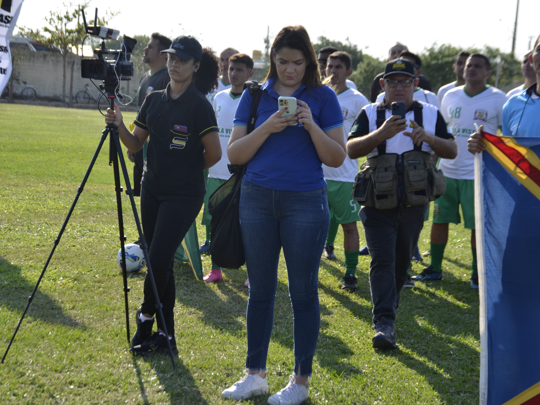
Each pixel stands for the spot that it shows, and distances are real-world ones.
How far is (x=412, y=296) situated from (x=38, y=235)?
472 cm

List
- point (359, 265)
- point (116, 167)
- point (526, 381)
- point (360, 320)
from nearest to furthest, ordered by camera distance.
point (526, 381) < point (116, 167) < point (360, 320) < point (359, 265)

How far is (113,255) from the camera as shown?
609 cm

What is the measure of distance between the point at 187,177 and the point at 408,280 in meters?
3.31

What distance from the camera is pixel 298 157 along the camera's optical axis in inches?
115

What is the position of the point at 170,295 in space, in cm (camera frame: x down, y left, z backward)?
(69, 73, -376)

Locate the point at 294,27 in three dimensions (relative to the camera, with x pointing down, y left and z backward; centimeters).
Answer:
(-98, -14, -288)

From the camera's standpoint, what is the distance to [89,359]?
3547 mm

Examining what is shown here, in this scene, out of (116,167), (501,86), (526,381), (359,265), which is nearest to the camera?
(526,381)

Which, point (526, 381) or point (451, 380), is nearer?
point (526, 381)

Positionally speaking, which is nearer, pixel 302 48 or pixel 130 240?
pixel 302 48

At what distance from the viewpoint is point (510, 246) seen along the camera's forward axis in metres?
2.99

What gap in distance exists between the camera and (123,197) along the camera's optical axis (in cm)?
955

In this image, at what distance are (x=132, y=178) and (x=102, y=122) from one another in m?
17.8

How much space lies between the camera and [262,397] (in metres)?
3.19

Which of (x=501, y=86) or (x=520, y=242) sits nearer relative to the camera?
(x=520, y=242)

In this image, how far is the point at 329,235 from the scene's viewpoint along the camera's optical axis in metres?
6.78

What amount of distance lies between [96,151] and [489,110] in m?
4.50

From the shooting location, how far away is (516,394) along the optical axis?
110 inches

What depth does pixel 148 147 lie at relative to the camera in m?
3.65

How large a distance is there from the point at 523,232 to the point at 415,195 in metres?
1.05

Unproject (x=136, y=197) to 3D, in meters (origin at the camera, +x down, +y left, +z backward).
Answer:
(-0.08, 2.38, -9.05)

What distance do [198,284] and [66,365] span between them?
2.08 metres
